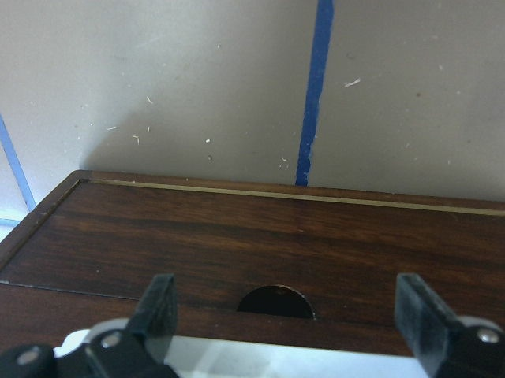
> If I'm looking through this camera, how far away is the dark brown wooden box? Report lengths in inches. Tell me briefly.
Somewhere near 8.9 inches.
